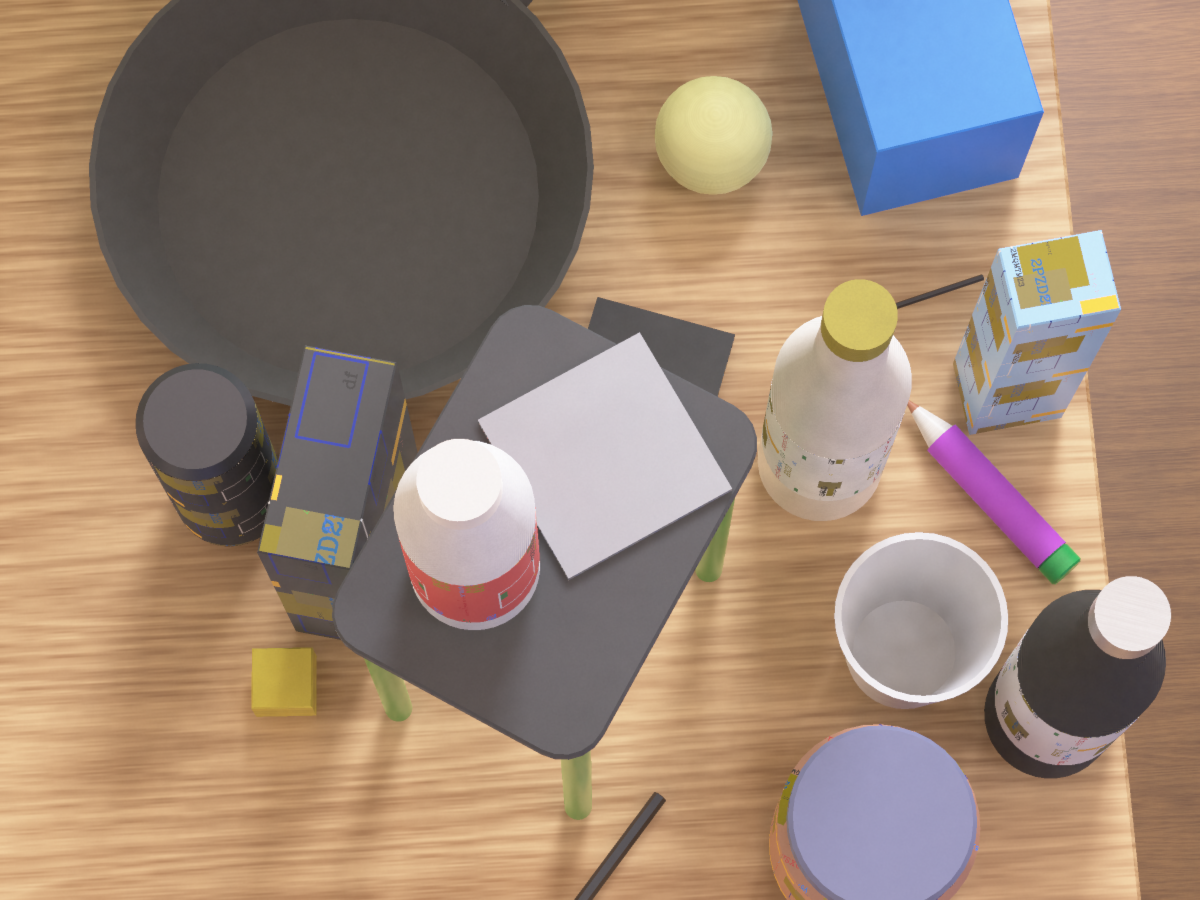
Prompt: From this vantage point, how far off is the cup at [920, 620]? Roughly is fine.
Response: 1.4 m

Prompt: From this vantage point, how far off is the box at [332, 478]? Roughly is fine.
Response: 1.3 m

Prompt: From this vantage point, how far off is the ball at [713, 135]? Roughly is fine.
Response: 1.4 m

